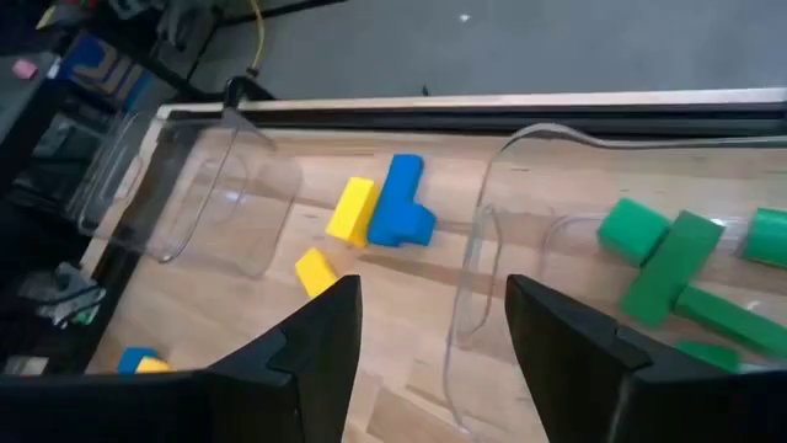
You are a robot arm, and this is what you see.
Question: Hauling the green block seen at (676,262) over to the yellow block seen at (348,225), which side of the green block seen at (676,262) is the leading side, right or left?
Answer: left

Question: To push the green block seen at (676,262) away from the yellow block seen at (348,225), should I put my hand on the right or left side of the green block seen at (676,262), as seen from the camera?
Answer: left

